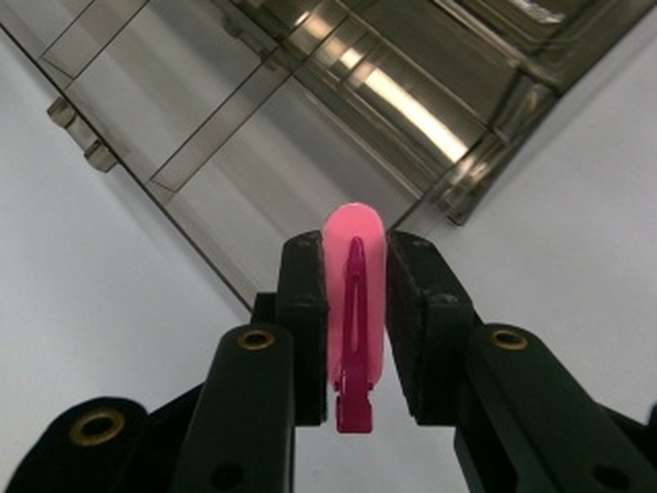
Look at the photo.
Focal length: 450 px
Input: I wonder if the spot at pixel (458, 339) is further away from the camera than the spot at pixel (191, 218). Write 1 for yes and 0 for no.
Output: 0
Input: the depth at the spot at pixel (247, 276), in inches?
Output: 7.5
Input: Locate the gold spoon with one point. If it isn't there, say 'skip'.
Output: skip
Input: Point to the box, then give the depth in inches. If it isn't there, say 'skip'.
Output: (348, 93), 7.9 inches
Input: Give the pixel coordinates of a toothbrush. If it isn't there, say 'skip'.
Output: skip
